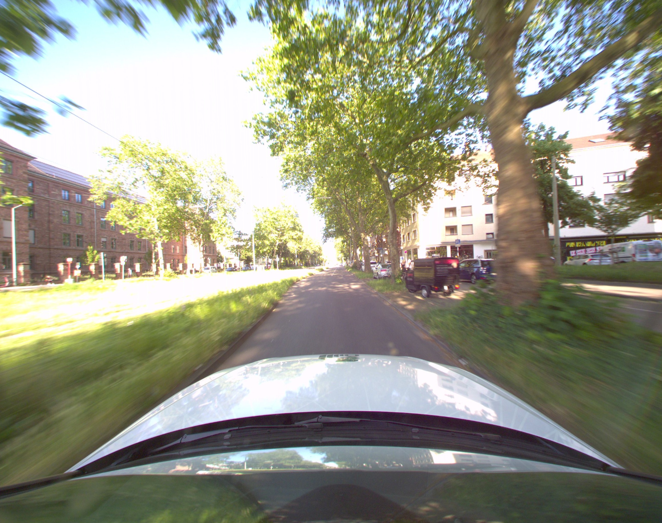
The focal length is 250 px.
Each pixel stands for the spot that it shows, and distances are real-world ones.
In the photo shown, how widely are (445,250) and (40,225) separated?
64985mm

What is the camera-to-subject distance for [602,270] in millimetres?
14213

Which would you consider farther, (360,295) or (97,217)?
(97,217)

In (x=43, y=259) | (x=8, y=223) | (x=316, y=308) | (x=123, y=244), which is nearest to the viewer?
(x=316, y=308)

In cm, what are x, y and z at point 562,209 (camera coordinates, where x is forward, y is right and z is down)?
(2282, 2091, -464)

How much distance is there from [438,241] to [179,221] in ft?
152

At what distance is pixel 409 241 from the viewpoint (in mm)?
47161

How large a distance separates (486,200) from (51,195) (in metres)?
68.1

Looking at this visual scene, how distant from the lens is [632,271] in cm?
1286

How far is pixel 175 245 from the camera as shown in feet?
225

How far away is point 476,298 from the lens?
523cm

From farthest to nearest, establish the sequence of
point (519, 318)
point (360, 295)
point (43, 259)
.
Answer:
1. point (43, 259)
2. point (360, 295)
3. point (519, 318)

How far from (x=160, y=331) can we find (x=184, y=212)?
4144cm

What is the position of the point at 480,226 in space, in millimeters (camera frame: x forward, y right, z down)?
(38207, 22405, -5100)

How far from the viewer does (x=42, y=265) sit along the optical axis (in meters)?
37.8

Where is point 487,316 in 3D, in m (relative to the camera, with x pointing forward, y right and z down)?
(4.40, 2.70, 0.98)

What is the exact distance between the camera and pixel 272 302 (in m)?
8.59

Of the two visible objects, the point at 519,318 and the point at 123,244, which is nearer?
the point at 519,318

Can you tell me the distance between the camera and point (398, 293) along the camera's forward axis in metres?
10.8

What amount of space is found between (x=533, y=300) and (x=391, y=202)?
998 centimetres

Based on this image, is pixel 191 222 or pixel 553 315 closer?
pixel 553 315

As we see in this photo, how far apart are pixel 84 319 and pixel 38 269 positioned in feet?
158

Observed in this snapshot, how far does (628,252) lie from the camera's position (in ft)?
67.5
